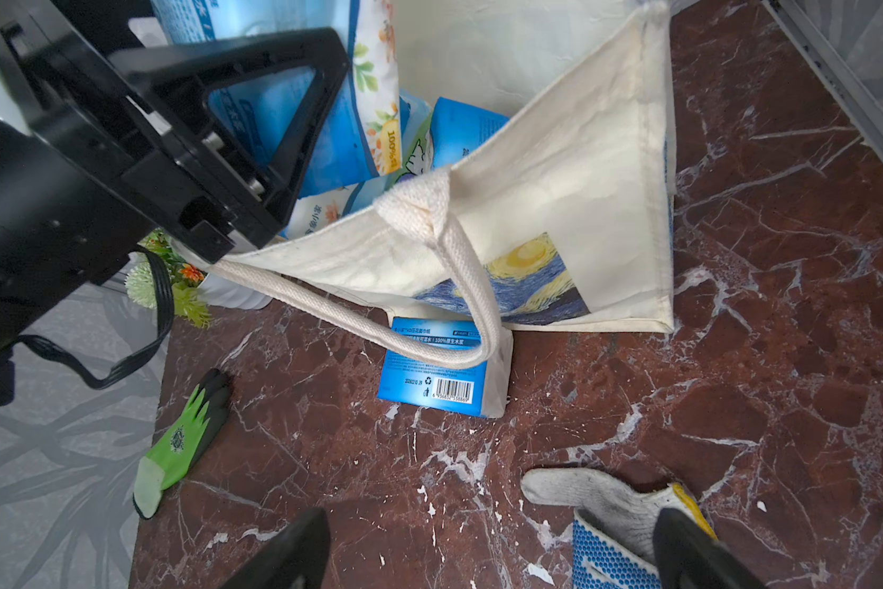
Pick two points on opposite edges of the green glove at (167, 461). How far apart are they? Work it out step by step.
Actual span ~ 25.0 cm
Opposite edges: (134, 506), (228, 381)
Span in the image = sqrt((228 - 134)**2 + (506 - 381)**2) = 156 px
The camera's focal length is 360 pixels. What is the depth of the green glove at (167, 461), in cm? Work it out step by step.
Depth = focal length * actual span / span in the image = 360 * 25.0 / 156 = 57.7 cm
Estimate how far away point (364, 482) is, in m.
0.456
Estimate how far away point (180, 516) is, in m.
0.576
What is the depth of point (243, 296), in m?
0.589
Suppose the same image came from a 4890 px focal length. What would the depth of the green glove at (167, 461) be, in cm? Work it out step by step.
Depth = focal length * actual span / span in the image = 4890 * 25.0 / 156 = 783.7 cm
